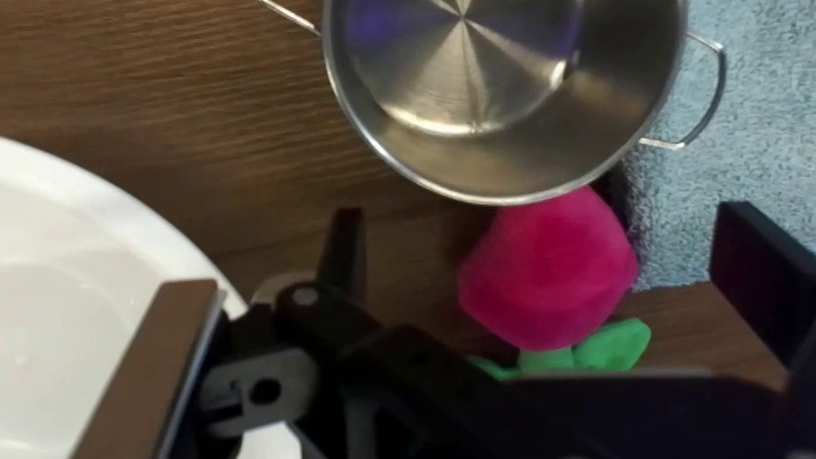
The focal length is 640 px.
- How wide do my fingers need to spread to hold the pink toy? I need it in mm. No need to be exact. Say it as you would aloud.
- fifty-five millimetres
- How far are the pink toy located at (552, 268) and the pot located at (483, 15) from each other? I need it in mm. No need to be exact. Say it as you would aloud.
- ninety-one millimetres
